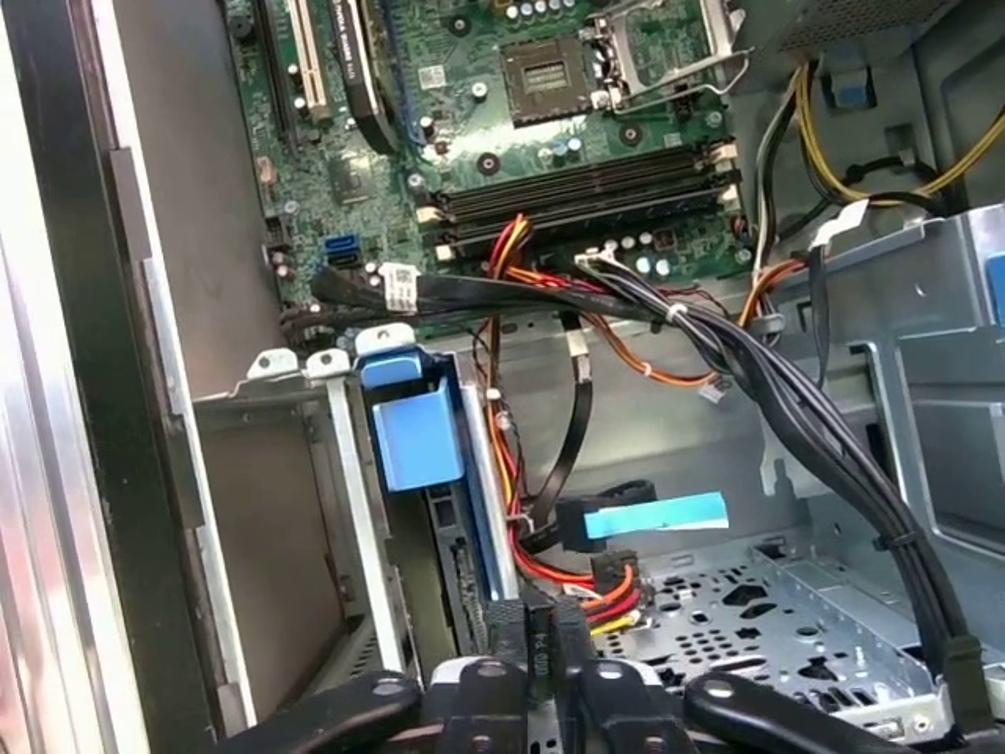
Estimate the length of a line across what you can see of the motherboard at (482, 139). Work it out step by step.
Physical span ≈ 24.7 cm
Edge pixels: (252, 154), (729, 125)
Apparent span = √((729 − 252)² + (154 − 125)²) = 478 px
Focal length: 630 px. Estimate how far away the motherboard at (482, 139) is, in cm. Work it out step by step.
Distance = focal length × physical span ÷ apparent span = 630 × 24.7 ÷ 478 = 32.6 cm
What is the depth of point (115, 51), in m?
0.174
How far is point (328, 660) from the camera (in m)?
0.282
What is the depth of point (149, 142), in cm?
22.2
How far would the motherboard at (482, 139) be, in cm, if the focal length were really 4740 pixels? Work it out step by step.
Distance = focal length × physical span ÷ apparent span = 4740 × 24.7 ÷ 478 = 244.9 cm
